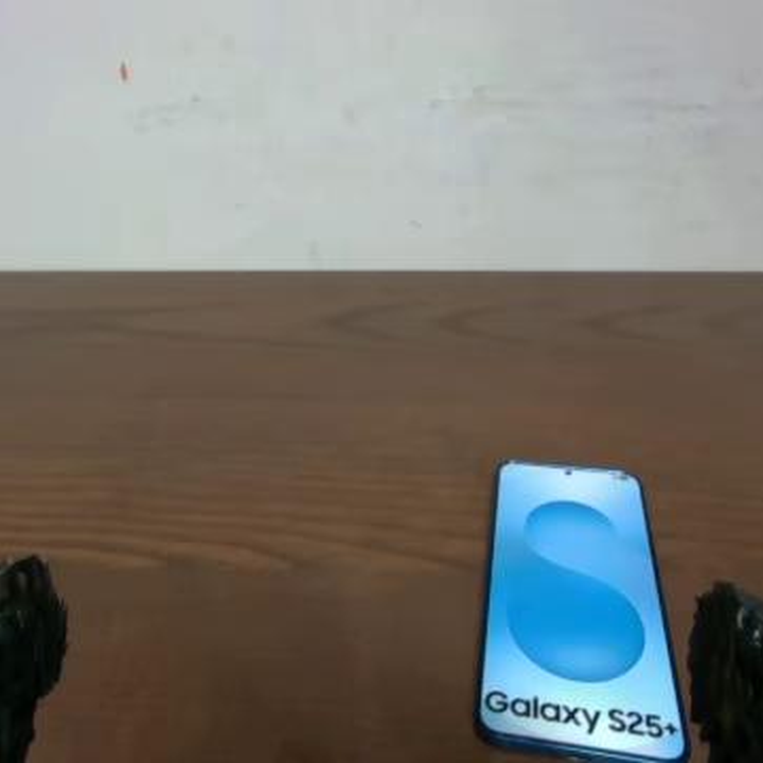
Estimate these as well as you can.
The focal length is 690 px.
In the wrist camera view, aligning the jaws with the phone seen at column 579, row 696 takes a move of 76 millimeters to the right and 144 millimeters down.
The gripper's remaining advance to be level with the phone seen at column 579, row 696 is 106 millimeters.
